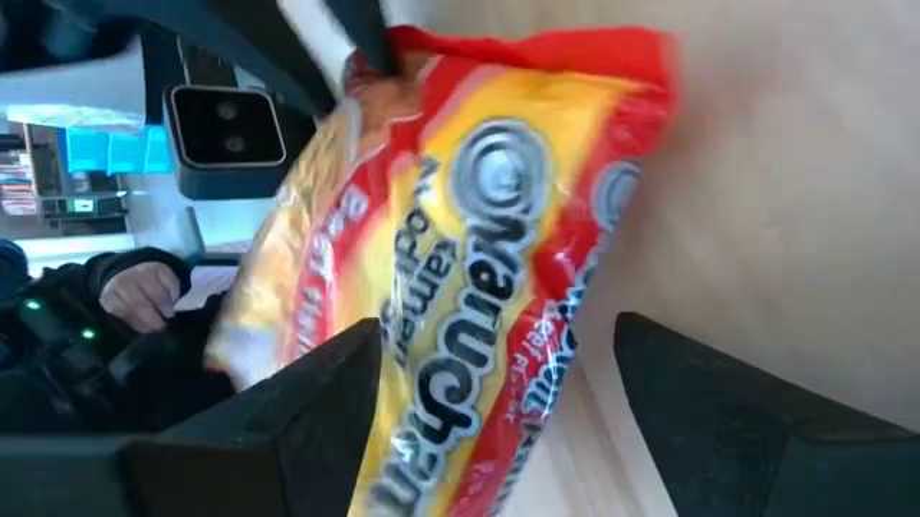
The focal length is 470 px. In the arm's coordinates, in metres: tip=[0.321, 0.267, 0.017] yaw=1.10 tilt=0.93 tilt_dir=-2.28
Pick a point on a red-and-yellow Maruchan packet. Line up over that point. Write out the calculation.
Red-and-yellow Maruchan packet: at (442, 223)
Spot straight below the gripper: (506, 336)
Offset right in the image ~ -0.002 m
Offset up in the image ~ 0.027 m
Image right, in the arm's axes = (cos(yaw), sin(yaw)) = (cos(1.10), sin(1.10)) = (0.454, 0.891)
Image up, in the arm's axes = (-sin(yaw), cos(yaw)) = (-0.891, 0.454)
Move = offset right * image right + offset up * image up = -0.002 * (0.454, 0.891) + 0.027 * (-0.891, 0.454) = (-0.025, 0.010) m
Goal = tip + move = (0.321, 0.267) + (-0.025, 0.010) = (0.296, 0.277) m
Length of the move = sqrt((-0.025)**2 + 0.010**2) = 0.027 m
Lined up to begin with (within 0.02 m)? 0.027 >= 0.02, so no
